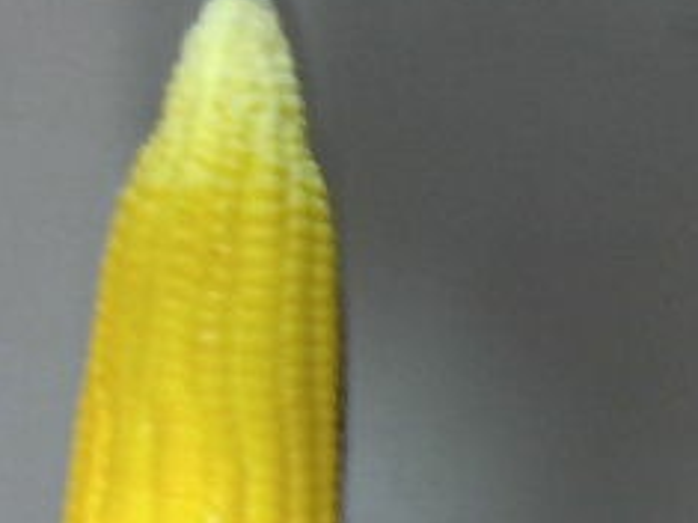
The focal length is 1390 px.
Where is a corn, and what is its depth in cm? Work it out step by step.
Pixel: (203, 476)
Opposite edges: (69, 478), (335, 499)
Span in the image = √((335 - 69)² + (499 - 478)²) = 267 px
Actual span ≈ 5.0 cm
Depth = focal length × actual span / span in the image = 1390 × 5.0 / 267 = 26.0 cm
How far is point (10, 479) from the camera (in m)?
0.29
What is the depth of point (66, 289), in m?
0.28
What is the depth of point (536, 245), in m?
0.29
